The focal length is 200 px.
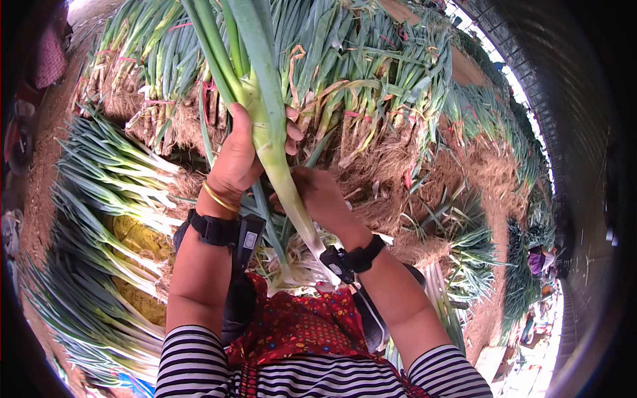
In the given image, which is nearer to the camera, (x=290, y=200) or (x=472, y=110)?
(x=290, y=200)

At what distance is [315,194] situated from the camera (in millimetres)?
283

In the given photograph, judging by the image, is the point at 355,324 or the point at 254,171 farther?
the point at 355,324

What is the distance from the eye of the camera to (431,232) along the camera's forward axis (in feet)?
3.591

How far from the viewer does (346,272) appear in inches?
12.31

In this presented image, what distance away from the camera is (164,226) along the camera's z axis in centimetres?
62.4

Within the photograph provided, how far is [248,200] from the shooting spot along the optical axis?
670 mm

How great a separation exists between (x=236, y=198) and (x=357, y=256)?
189mm

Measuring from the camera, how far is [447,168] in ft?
4.151

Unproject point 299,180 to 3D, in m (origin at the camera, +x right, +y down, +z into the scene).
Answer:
(-0.015, -0.020, 0.293)

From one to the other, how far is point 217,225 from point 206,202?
3.3cm

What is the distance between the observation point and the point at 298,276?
2.169 feet

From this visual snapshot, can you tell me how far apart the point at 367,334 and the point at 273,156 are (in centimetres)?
47.4

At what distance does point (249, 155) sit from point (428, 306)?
341mm

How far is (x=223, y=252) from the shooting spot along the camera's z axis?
25.2 centimetres

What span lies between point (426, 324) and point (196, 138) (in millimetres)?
800

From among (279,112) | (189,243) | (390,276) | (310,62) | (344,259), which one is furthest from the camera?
(310,62)

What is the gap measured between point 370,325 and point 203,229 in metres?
0.447

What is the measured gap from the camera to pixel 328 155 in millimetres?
765

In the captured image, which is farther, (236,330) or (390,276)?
(236,330)

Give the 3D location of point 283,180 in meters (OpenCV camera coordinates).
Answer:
(-0.033, -0.017, 0.250)

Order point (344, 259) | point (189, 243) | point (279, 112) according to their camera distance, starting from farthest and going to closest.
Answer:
point (344, 259), point (189, 243), point (279, 112)

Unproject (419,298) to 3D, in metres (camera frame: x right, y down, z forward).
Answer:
(0.170, 0.162, 0.254)
